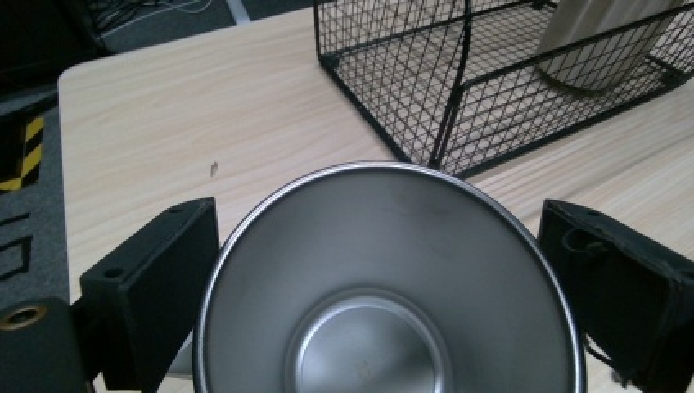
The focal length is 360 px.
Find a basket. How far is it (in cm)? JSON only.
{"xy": [382, 48], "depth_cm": 40.1}
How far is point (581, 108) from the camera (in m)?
0.33
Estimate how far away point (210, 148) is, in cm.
30.6
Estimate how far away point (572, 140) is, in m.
0.31
